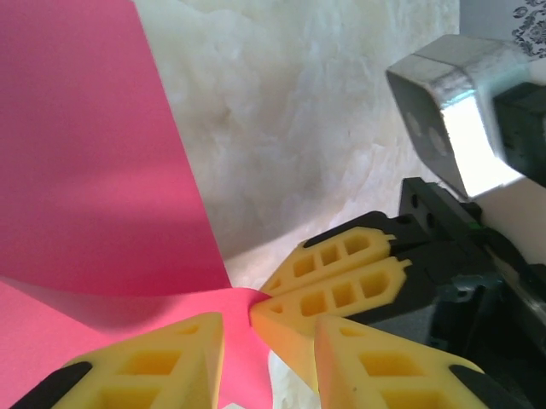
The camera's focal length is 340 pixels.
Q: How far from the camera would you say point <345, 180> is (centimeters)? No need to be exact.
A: 25 cm.
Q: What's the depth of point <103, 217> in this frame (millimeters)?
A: 126 mm.
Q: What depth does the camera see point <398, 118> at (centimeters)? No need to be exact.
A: 30 cm.
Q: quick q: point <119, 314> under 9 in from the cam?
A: Yes.
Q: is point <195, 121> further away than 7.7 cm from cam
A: Yes.
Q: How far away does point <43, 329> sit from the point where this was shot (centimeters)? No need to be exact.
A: 12 cm.
